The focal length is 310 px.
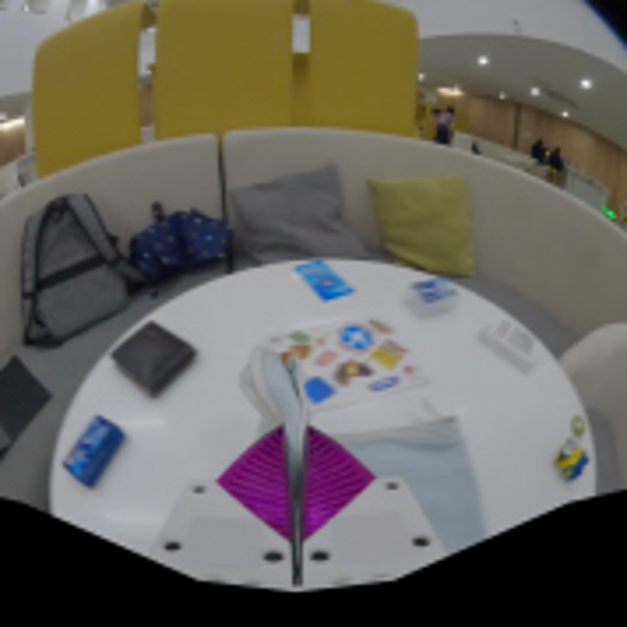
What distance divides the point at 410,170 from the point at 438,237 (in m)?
0.29

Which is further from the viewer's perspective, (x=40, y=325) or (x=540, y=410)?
(x=40, y=325)

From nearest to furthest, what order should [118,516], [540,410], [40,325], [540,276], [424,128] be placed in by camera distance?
1. [118,516]
2. [540,410]
3. [40,325]
4. [540,276]
5. [424,128]

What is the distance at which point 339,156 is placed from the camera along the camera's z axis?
3.588 feet

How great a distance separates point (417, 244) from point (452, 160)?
397 millimetres

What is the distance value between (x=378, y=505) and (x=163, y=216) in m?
1.16

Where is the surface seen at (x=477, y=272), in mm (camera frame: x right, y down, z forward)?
(701, -171, 1176)

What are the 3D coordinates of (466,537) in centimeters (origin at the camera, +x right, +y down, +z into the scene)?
(16.5, 23.3, 22.3)

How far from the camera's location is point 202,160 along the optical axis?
0.99m

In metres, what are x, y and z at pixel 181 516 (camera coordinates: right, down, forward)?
(-0.040, 0.064, 0.074)

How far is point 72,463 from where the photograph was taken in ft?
0.81

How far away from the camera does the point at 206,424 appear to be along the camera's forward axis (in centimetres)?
34.6

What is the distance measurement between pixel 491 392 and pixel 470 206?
3.144 ft

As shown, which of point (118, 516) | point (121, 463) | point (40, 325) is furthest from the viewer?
point (40, 325)

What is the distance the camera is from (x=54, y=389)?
0.59 metres

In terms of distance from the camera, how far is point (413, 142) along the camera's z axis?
1056mm

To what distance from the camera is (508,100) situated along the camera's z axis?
517.5cm

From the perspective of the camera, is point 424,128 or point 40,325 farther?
point 424,128

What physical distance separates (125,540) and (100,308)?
2.605ft

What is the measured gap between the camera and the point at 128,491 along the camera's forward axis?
259 millimetres

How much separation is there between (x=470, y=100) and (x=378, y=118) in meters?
7.64

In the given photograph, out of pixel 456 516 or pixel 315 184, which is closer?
pixel 456 516

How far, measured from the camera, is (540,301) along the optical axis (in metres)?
1.02
